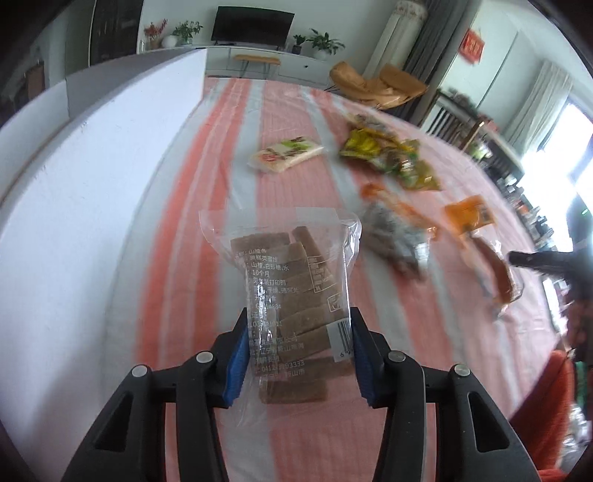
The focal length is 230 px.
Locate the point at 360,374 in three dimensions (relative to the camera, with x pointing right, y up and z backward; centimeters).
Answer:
(2.5, -4.8, -8.1)

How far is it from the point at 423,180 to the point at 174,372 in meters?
0.36

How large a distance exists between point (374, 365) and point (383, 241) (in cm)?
14.0

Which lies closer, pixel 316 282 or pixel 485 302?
pixel 316 282

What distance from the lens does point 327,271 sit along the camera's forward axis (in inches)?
4.32

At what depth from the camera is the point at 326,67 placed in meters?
1.97

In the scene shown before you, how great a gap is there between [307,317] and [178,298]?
93 mm

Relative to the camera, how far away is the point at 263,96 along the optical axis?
378mm

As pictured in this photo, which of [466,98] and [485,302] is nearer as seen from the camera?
[485,302]

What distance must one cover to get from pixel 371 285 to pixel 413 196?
0.19 metres

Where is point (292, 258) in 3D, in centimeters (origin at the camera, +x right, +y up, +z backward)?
(-0.3, -0.2, -11.1)

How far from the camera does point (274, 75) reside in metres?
1.99

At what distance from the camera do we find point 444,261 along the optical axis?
0.24 meters

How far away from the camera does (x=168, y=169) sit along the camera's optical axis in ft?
0.66

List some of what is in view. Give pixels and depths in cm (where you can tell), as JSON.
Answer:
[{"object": "orange-grey packet", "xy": [397, 230], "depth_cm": 19.9}, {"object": "striped cloth", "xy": [208, 148], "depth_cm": 23.6}, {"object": "white cracker pack", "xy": [285, 154], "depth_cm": 23.9}, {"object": "white box wall", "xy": [93, 185]}]

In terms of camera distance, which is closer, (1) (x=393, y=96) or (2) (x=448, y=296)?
(2) (x=448, y=296)

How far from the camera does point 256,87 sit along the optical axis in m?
0.41

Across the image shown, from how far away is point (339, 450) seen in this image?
0.349ft
